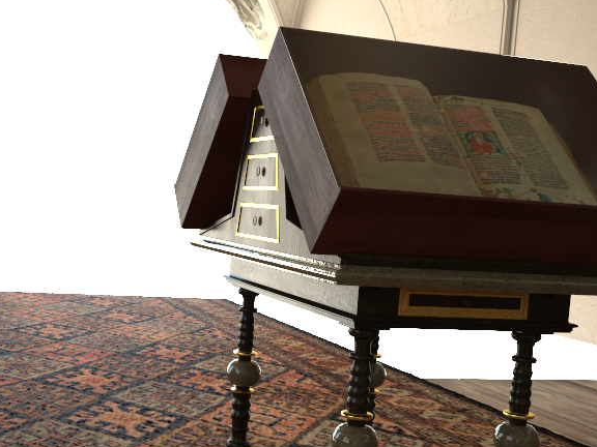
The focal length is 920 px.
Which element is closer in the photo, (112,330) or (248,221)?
(248,221)

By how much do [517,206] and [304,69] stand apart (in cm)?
80

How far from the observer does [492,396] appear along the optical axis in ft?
23.6

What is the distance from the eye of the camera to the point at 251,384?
162 inches

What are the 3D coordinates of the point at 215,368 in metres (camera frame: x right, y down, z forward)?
(-0.66, 1.16, 7.22)

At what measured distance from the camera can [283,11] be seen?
64.2 feet

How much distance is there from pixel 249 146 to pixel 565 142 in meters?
1.19

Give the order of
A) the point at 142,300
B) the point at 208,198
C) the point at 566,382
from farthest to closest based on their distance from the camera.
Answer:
the point at 142,300 → the point at 566,382 → the point at 208,198

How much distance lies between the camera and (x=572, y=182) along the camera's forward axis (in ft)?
9.94

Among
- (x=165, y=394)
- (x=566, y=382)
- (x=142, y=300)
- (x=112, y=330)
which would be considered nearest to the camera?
(x=165, y=394)

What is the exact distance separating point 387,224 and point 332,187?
0.22m

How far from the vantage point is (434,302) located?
3078 millimetres

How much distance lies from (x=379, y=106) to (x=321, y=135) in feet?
0.99

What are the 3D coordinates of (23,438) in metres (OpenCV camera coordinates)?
(-1.46, 1.15, 4.74)

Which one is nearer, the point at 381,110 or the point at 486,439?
the point at 381,110

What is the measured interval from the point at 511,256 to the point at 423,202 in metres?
0.46

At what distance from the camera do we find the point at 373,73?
10.3 ft

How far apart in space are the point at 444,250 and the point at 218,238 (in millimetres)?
1326

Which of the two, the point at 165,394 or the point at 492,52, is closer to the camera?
the point at 165,394

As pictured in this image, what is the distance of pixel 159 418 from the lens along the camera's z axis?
5452 mm

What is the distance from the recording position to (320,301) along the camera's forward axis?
127 inches

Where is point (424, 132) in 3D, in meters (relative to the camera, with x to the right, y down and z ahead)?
(0.39, -0.28, 2.97)

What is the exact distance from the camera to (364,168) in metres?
2.74
